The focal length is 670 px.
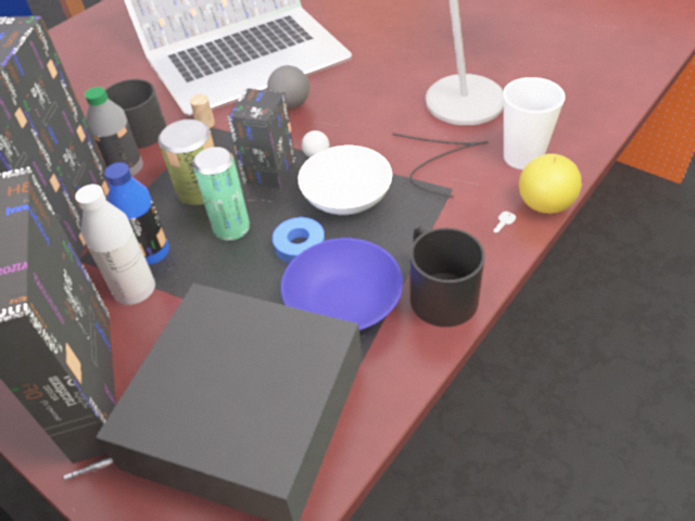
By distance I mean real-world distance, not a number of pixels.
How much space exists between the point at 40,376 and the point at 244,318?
0.225m

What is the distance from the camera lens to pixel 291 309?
776mm

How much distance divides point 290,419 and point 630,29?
102.8cm

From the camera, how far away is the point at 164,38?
50.99 inches

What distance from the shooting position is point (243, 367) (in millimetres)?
728

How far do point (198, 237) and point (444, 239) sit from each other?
14.32 inches

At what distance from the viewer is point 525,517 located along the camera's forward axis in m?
1.357

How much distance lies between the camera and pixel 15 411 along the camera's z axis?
0.801 metres

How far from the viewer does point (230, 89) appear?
120.2 centimetres

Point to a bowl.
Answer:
(343,281)

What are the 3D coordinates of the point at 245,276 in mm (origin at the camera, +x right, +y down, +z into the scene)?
(-139, 22, 920)

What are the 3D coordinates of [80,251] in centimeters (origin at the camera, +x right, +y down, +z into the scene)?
(-38.3, -1.3, 96.3)

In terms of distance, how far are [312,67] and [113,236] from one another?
0.575 m

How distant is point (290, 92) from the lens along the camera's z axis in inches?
44.05

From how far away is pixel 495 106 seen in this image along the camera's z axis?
3.637 ft

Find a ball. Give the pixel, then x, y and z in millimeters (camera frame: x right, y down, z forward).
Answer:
(290, 85), at (-95, -292, 1115)

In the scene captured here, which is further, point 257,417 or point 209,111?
point 209,111

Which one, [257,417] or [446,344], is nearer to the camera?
[257,417]

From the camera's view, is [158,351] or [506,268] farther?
[506,268]

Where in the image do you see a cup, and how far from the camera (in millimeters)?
[529, 125], 956 millimeters
